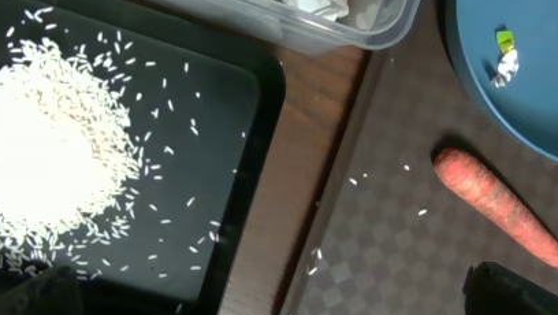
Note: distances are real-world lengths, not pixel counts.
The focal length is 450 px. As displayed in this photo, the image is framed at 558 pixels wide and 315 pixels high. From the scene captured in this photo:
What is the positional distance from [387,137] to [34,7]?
0.800 feet

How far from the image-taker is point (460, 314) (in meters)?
0.325

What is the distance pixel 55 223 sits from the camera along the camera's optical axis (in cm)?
27.8

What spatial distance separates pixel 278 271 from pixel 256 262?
17mm

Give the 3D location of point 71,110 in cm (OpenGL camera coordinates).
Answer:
(-13.0, 3.0, -27.4)

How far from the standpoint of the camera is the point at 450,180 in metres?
0.297

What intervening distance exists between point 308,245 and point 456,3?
18.0cm

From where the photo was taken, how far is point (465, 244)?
322 mm

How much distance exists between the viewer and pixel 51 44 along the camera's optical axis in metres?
0.270

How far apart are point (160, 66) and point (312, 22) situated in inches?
4.58

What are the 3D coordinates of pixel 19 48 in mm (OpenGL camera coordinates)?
(-161, 67, -267)

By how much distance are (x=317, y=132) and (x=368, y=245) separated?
8.6 cm

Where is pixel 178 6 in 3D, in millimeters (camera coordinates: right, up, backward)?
(-62, 93, -267)

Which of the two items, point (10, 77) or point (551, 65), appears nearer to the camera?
point (10, 77)

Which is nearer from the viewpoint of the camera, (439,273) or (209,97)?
(209,97)

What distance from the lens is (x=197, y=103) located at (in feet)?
0.941

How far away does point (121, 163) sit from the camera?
0.282m

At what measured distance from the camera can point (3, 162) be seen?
10.65 inches

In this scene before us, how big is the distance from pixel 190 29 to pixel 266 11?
71mm

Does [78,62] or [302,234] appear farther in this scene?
[302,234]

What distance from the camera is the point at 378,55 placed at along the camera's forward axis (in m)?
0.303
